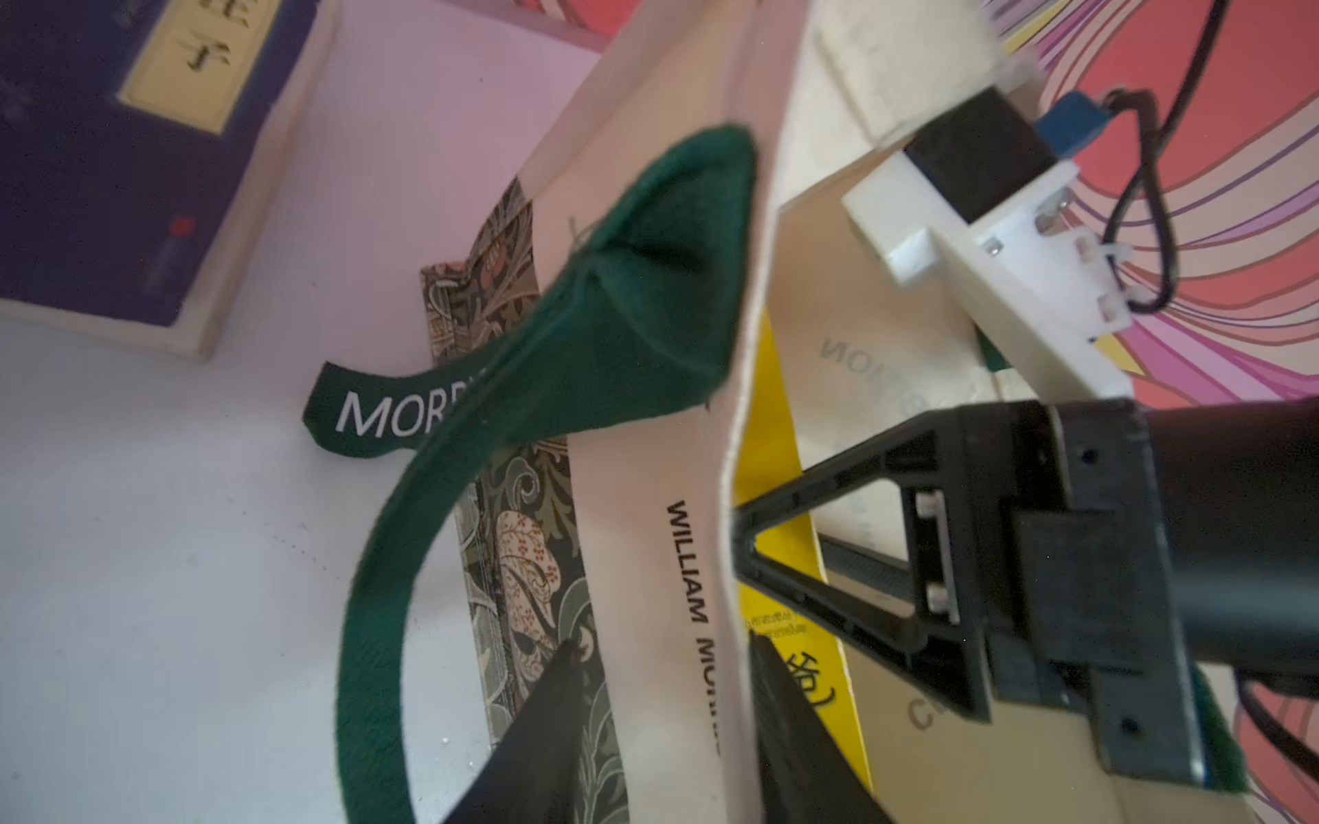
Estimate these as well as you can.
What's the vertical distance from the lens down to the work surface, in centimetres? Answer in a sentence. It's 24.5 cm up.
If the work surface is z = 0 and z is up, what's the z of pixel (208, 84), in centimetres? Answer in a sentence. Its height is 2.6 cm.
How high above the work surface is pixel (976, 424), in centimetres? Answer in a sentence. It's 19.8 cm up.
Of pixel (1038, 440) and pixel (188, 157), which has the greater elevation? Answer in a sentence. It's pixel (1038, 440).
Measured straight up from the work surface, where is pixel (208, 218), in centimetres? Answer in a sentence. Its height is 3.1 cm.
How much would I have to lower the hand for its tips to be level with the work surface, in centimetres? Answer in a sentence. I'd estimate 16.0 cm.
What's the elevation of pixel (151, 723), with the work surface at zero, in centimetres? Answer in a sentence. It's 0.0 cm up.
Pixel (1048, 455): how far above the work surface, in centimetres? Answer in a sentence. It's 21.0 cm up.
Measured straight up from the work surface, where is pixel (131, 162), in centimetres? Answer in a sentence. Its height is 2.4 cm.
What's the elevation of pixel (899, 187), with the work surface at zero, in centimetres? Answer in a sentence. It's 19.5 cm up.
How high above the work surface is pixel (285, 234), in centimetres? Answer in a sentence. It's 0.0 cm up.
